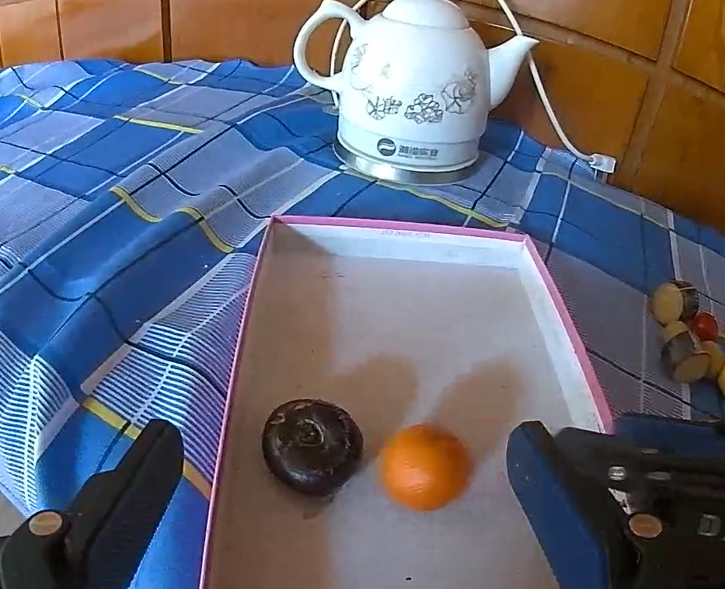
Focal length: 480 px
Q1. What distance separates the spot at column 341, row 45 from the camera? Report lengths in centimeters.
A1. 60.7 centimeters

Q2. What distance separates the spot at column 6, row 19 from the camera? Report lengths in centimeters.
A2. 85.3 centimeters

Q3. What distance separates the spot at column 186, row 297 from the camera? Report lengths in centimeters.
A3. 29.9 centimeters

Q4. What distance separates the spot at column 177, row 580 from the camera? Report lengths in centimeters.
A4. 15.9 centimeters

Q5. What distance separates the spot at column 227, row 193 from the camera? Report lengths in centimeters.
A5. 37.3 centimeters

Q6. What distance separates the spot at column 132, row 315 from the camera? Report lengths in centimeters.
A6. 27.1 centimeters

